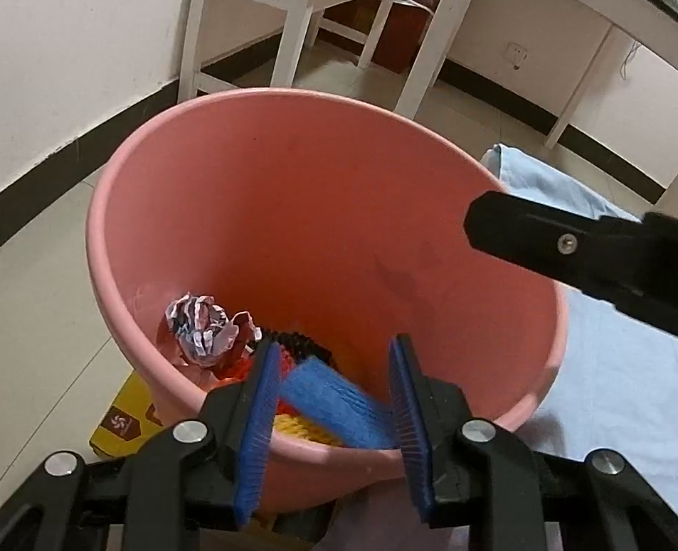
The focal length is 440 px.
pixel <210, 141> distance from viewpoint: 233 millimetres
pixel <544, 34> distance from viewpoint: 1522 millimetres
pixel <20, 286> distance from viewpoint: 621 millimetres
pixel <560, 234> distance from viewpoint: 101 millimetres
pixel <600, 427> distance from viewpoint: 193 millimetres
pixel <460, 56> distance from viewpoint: 1719 millimetres
